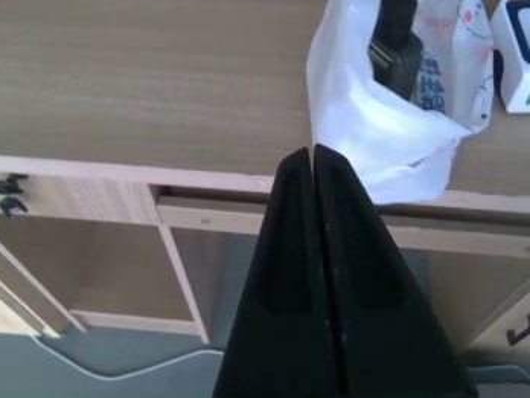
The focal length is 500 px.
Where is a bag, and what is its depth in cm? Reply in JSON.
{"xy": [408, 154], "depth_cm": 42.8}
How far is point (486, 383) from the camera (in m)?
1.065
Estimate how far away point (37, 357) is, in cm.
111.5
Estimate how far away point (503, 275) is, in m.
0.793
